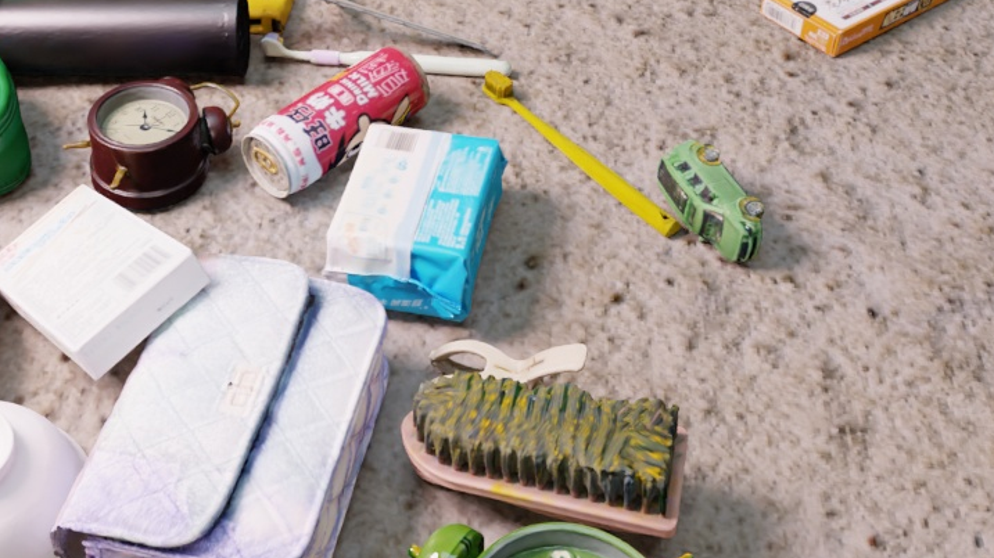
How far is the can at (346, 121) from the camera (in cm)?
87.8
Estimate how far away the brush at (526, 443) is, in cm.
65.8
